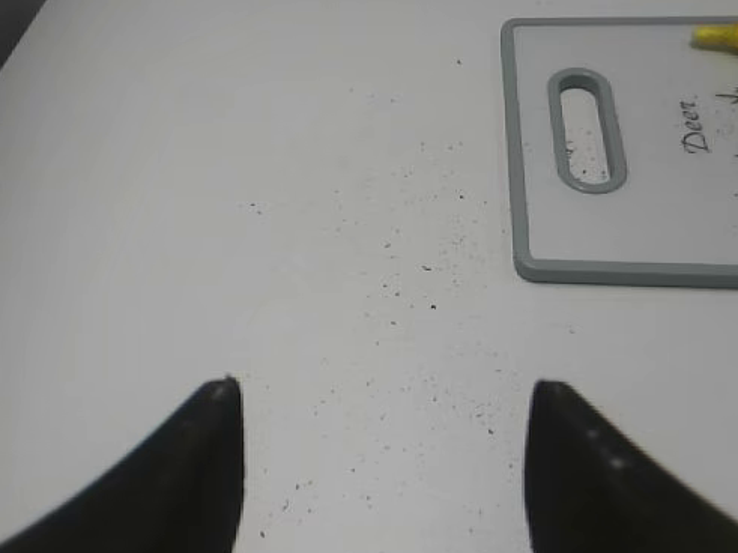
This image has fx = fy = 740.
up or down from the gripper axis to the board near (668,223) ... Down
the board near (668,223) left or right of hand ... Right
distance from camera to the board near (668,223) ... 40.3 centimeters
